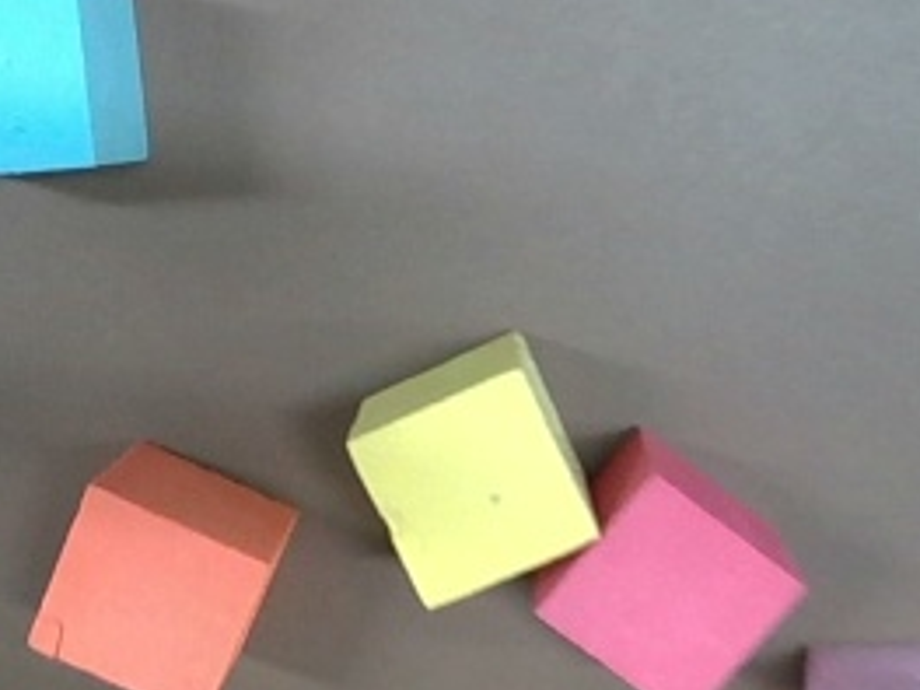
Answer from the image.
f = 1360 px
What depth does the camera see the sky blue block near column 12, row 61 at?
~39.2 cm.
open gripper how much for the orange block near column 169, row 562?
~6.4 cm.
Camera-to-orange block near column 169, row 562 range?
~42.1 cm.
